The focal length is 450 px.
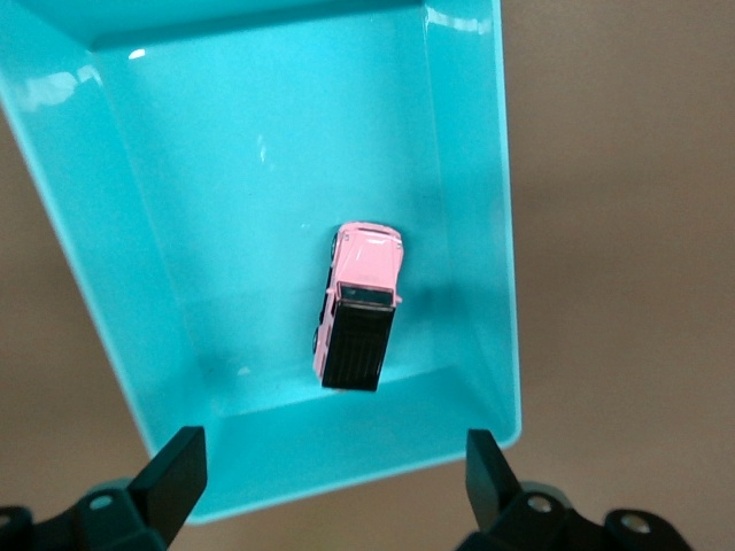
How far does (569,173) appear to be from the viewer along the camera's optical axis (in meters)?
0.344

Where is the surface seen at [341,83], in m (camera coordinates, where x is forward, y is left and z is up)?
(0.297, 0.019, 0.131)

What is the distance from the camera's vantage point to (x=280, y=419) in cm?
34.7

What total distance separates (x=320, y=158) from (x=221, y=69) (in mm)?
84

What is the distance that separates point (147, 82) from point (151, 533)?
0.276 meters

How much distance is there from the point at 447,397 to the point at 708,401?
0.296 m

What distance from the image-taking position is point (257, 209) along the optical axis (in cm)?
31.5

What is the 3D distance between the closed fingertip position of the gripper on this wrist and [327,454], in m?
0.154

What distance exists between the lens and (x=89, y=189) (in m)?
0.242

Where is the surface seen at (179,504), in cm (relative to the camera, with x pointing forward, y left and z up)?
(12.9, 5.6, -6.6)

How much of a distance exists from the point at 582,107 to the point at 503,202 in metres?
0.147

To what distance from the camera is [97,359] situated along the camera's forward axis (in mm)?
333

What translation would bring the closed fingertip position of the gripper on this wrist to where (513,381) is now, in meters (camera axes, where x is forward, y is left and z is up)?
(0.115, -0.101, -0.006)

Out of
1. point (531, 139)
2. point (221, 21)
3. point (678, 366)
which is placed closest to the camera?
point (221, 21)

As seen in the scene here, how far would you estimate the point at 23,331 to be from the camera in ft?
1.041

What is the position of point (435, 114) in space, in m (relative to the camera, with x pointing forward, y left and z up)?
(0.308, -0.046, 0.114)

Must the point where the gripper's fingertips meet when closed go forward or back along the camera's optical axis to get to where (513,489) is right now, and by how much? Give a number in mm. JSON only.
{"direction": "back", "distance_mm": 51}

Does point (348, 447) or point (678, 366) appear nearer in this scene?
point (348, 447)

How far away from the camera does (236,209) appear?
313mm

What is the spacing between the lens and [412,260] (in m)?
0.343

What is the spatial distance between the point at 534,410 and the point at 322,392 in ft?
0.658

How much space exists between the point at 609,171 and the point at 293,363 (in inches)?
11.55

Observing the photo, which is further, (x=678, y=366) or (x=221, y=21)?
(x=678, y=366)

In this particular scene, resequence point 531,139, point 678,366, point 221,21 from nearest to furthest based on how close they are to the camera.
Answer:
1. point 221,21
2. point 531,139
3. point 678,366

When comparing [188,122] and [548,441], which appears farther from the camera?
[548,441]

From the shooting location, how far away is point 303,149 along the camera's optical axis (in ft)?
1.009

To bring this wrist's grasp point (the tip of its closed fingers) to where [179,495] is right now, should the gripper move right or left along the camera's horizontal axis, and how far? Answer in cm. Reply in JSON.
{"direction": "left", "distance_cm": 4.5}
